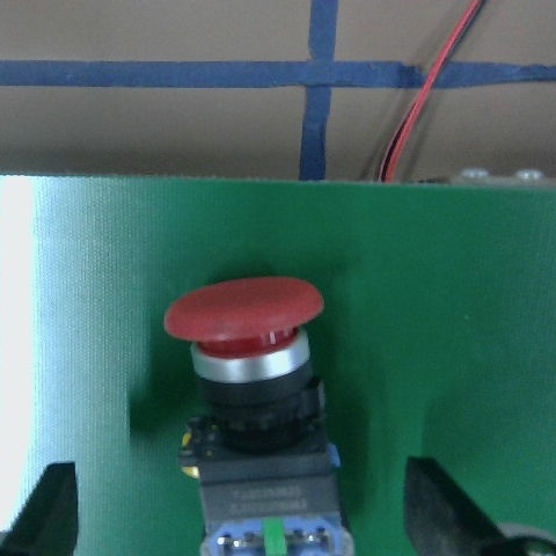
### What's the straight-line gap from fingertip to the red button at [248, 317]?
roughly 2.1 in

